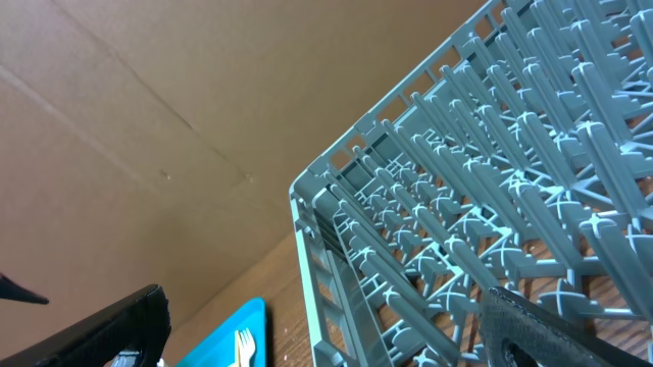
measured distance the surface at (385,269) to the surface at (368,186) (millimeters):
254
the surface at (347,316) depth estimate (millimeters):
280
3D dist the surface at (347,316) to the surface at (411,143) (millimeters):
250
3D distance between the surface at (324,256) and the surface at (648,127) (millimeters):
302
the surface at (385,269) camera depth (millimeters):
270
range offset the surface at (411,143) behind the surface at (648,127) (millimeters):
176
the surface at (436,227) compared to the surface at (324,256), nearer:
surface at (436,227)
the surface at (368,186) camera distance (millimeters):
515
